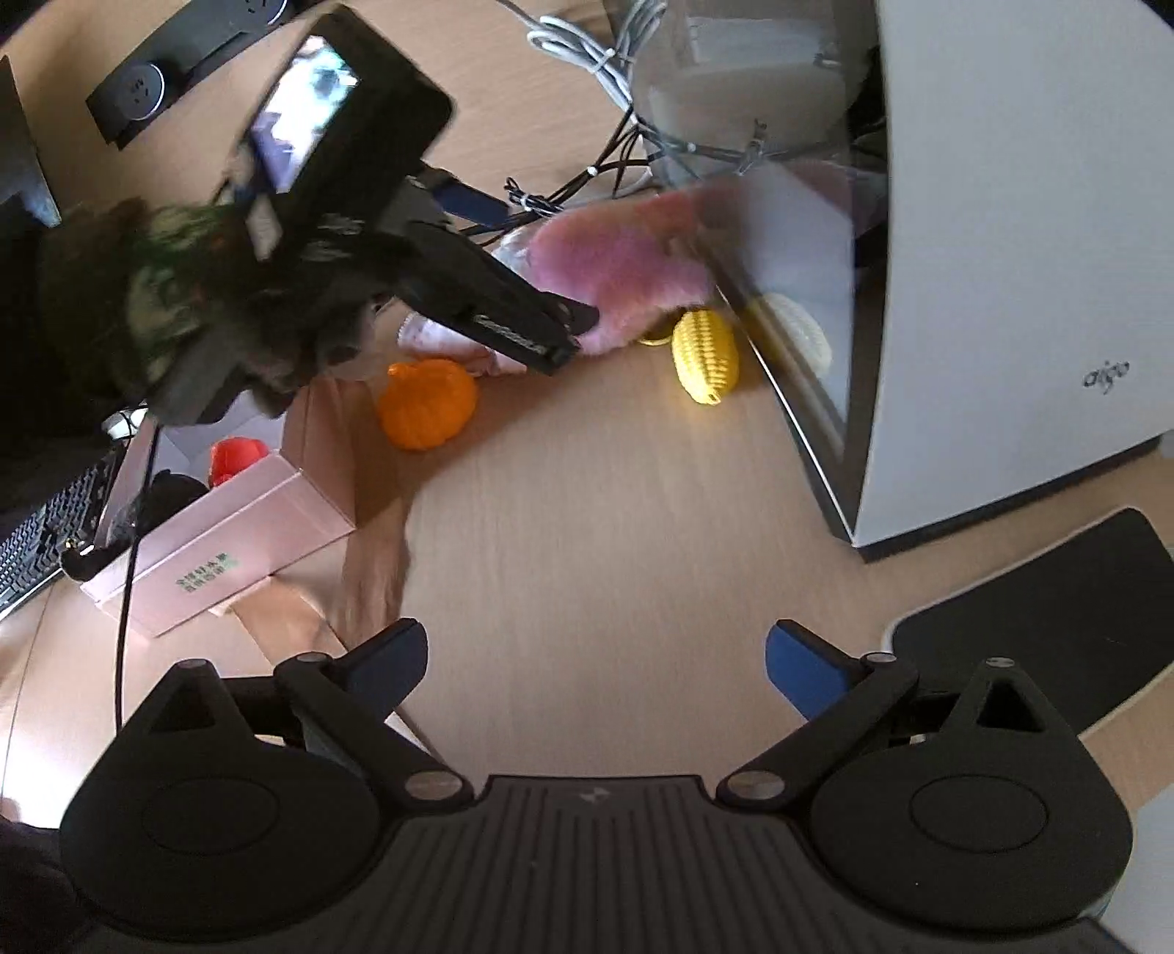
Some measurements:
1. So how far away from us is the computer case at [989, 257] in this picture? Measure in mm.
about 93 mm
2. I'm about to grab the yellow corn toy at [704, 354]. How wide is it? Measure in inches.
about 1.3 in
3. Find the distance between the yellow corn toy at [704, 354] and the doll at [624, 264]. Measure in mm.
about 63 mm
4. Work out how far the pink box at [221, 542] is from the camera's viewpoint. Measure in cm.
about 25.1 cm
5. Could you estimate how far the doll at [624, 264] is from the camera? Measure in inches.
about 10.4 in
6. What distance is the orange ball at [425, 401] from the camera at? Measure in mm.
about 287 mm
